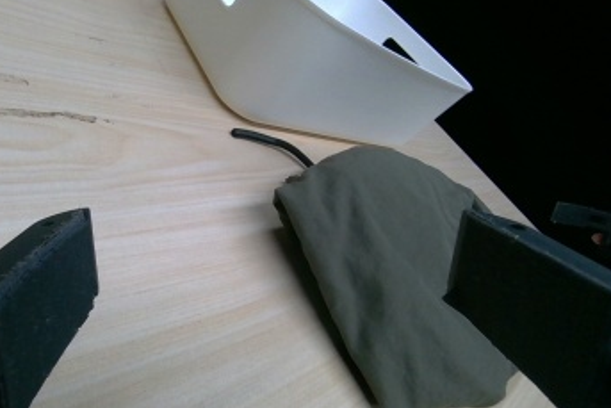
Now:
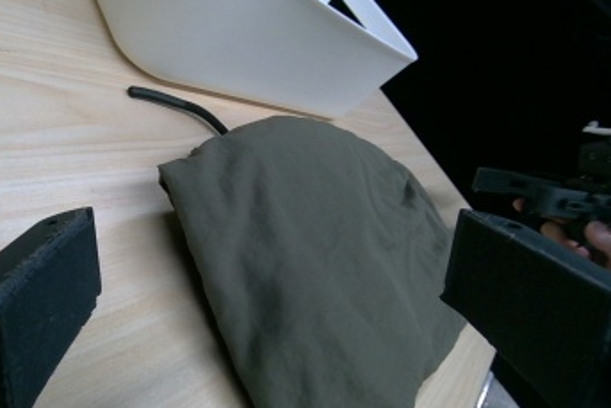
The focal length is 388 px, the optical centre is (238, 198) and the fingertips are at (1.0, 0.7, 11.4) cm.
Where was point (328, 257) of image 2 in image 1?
[416, 261]
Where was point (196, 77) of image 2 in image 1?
[282, 118]
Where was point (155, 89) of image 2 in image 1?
[251, 130]
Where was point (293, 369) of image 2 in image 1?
[396, 352]
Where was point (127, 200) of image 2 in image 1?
[246, 218]
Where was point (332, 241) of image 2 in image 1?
[417, 248]
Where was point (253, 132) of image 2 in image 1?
[343, 160]
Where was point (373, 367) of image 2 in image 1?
[465, 355]
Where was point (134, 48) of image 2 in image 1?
[233, 97]
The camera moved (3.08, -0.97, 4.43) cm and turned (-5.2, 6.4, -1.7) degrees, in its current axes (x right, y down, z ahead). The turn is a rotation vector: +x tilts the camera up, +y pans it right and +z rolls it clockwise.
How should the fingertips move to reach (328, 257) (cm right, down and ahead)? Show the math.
In image 1: (416, 261)
Lens distortion: small
Corrected for the turn = (416, 261) rotated by (5.2, -6.4, 1.7) degrees = (363, 228)
Disparity in x = 363 - 328 = 35 px
Pixels from centre = 363 - 238 = 125 px
Depth = (focal length * move right - pixels from centre * move ahead) / disparity = (388 * 3.08 - 125 * 4.43) / 35 = (1195.04 - 553.75) / 35 = 641.29 / 35 = 18.3 cm
Right of the camera = (x - centre x) * depth / focal length = (328 - 238) * 18.3 / 388 = 4.2 cm
Down from the camera = (y - centre y) * depth / focal length = (257 - 198) * 18.3 / 388 = 2.8 cm
Offset = (right, down, depth) - fingertips = (4.2, 2.8, 18.3) - (1.0, 0.7, 11.4) = (3.2, 2.1, 6.9) cm
Would closing now pinch that exact spot? no
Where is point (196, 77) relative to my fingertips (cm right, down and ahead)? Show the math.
In image 1: (282, 118)
Lens distortion: small
Corrected for the turn = (282, 118) rotated by (5.2, -6.4, 1.7) degrees = (242, 82)
Disparity in x = 242 - 196 = 46 px
Pixels from centre = 242 - 238 = 4 px
Depth = (focal length * move right - pixels from centre * move ahead) / disparity = (388 * 3.08 - 4 * 4.43) / 46 = (1195.04 - 17.72) / 46 = 1177.32 / 46 = 25.6 cm
Right of the camera = (x - centre x) * depth / focal length = (196 - 238) * 25.6 / 388 = -2.8 cm
Down from the camera = (y - centre y) * depth / focal length = (77 - 198) * 25.6 / 388 = -8.0 cm
Offset = (right, down, depth) - fingertips = (-2.8, -8.0, 25.6) - (1.0, 0.7, 11.4) = (-3.8, -8.7, 14.2) cm
Would closing now pinch that exact spot? no
